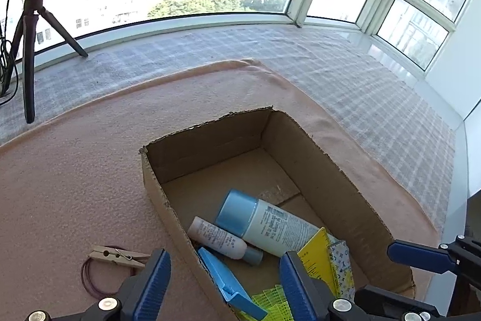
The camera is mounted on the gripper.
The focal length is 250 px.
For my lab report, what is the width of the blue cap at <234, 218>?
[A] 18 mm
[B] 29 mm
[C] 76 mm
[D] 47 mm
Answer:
B
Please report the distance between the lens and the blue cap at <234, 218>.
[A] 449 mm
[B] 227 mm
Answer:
B
